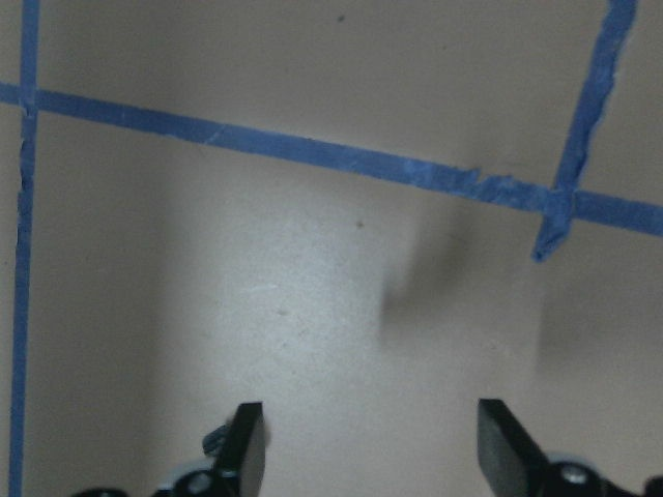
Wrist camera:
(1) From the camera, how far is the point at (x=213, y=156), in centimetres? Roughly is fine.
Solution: 21 cm.
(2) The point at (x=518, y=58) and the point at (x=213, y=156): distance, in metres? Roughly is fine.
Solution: 0.13 m.
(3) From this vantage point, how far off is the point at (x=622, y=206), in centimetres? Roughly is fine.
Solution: 16 cm.
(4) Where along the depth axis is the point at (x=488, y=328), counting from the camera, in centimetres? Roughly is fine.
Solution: 19 cm.
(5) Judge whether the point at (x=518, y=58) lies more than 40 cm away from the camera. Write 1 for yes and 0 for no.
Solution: 0
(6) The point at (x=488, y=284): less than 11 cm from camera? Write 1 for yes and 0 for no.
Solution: 0
